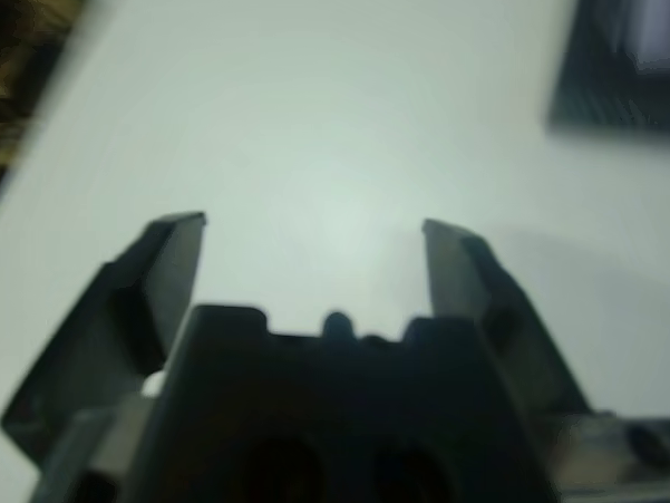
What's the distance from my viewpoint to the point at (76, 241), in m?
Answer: Maybe 0.300 meters.
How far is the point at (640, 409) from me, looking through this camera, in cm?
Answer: Roughly 11.5 centimeters from the viewpoint.
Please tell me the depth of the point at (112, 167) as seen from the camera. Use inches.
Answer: I'd say 12.4 inches.
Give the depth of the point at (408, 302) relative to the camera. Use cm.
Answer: The point at (408, 302) sits about 15.9 centimeters away.
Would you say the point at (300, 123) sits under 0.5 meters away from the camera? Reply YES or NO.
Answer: YES
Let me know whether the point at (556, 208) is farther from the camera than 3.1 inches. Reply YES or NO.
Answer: YES
